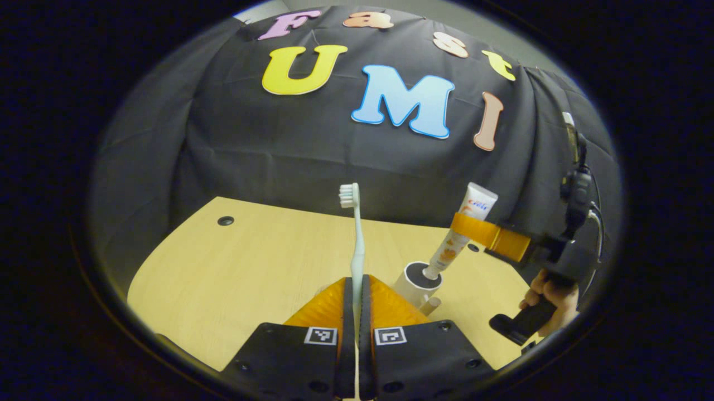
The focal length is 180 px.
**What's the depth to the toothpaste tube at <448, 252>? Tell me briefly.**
Depth: 24.0 cm.

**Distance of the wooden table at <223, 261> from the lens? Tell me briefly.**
It's 33.9 cm away.

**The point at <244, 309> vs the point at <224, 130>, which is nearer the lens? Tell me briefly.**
It's the point at <244, 309>.

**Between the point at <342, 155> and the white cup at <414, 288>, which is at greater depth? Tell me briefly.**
Farther: the point at <342, 155>

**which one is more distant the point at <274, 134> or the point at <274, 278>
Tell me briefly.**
That's the point at <274, 134>.

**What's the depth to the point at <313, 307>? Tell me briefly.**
9.0 cm, roughly.

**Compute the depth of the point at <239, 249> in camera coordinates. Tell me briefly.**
I'd estimate 40.0 cm.

